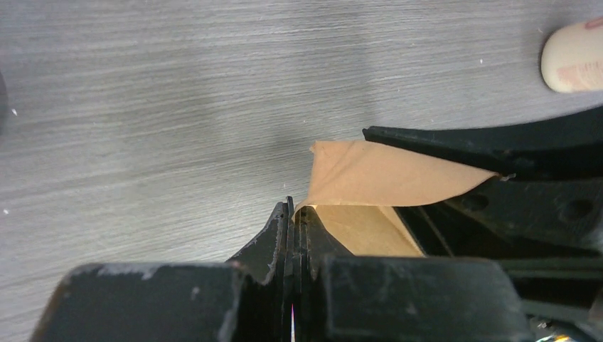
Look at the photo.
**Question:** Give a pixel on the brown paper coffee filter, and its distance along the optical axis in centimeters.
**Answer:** (385, 174), 14.8 cm

